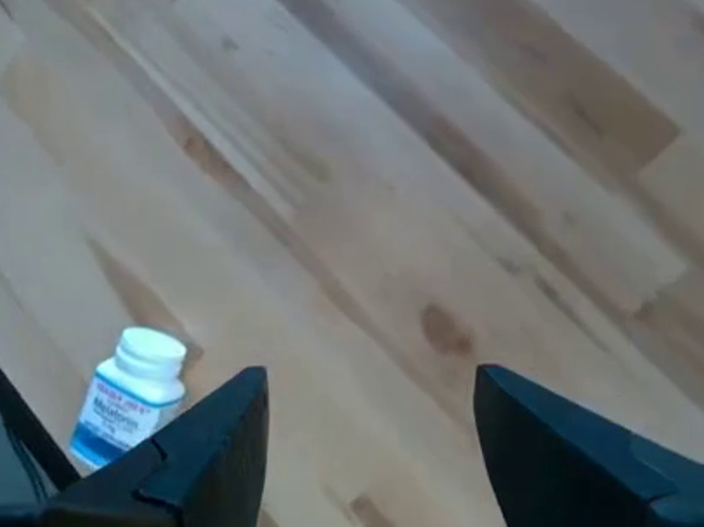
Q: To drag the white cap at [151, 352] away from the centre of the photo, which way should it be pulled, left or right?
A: Left
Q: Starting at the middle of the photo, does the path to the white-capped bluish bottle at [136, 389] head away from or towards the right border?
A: Away from
